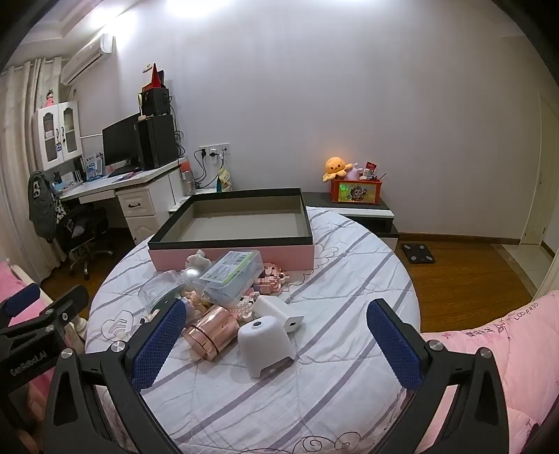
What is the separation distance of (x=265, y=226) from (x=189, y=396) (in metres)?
0.362

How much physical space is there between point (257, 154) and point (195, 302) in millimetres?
1413

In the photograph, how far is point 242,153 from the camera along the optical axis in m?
1.490

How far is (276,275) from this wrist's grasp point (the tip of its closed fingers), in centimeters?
17.9

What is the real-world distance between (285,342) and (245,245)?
0.163 metres

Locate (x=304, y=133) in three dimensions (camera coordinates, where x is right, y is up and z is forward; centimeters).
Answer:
(20.6, 73.9, 136.5)

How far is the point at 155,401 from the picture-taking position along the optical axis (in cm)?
15.3

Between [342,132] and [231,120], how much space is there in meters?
0.792

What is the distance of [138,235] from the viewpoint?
4.288 feet

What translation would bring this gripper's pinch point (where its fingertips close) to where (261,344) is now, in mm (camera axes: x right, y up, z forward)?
(-14, -64, 60)

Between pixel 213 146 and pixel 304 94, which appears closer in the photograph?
pixel 304 94

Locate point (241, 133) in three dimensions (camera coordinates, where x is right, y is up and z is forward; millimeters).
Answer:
(-243, 766, 1411)

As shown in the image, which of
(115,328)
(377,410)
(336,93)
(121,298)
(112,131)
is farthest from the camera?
(112,131)

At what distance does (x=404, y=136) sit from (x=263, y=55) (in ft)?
3.841

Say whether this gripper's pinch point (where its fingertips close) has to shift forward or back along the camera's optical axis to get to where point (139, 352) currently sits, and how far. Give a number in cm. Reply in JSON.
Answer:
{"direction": "back", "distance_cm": 7.1}

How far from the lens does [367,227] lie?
1.277 meters

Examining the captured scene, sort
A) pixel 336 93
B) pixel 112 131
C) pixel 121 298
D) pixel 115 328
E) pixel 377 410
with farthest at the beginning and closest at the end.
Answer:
pixel 112 131 → pixel 336 93 → pixel 121 298 → pixel 115 328 → pixel 377 410

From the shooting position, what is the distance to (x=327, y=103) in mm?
1231

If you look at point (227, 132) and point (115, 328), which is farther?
point (227, 132)

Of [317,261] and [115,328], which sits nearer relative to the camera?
[115,328]

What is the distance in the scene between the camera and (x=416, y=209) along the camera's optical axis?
1.511 meters

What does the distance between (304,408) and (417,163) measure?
69.10 inches

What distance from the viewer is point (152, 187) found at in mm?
1166

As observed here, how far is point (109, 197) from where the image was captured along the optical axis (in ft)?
3.811

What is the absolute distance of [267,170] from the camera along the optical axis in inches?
60.40

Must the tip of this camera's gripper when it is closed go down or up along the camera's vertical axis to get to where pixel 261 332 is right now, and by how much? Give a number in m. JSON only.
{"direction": "down", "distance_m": 0.052}

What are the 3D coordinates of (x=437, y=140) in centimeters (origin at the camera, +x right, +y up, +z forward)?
(127.2, 77.6, 119.1)
